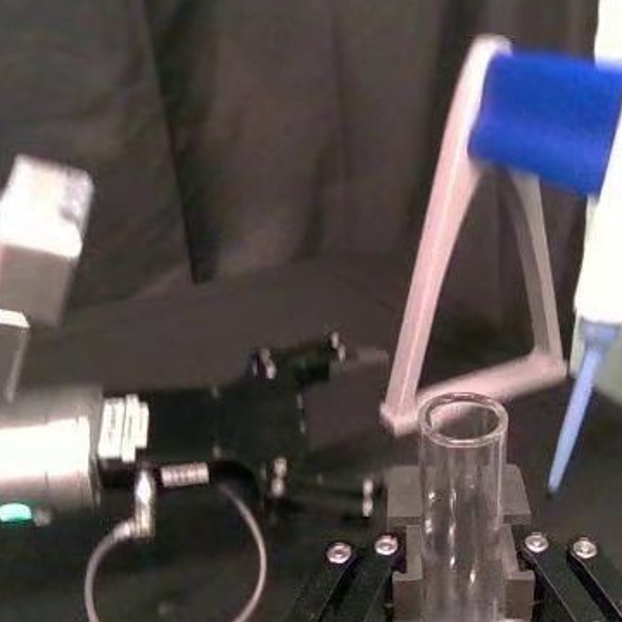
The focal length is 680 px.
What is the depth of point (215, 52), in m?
0.69
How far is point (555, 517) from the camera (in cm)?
44.3
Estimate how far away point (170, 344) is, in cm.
64.9
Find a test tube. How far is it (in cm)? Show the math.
Pixel: (463, 427)
Edges: (422, 508), (501, 508)
Apparent span = 501 − 422 = 79 px
True span ≈ 1.6 cm
Distance from the camera = focal length × true span / apparent span = 680 × 1.6 / 79 = 13.8 cm
